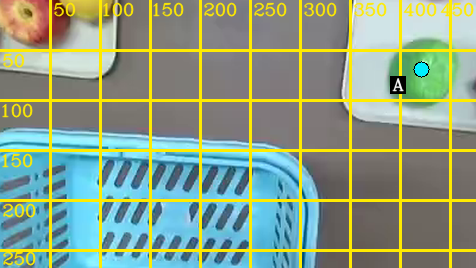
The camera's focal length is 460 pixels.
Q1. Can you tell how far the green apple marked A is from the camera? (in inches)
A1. 18.8 inches.

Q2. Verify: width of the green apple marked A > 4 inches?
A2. Nope.

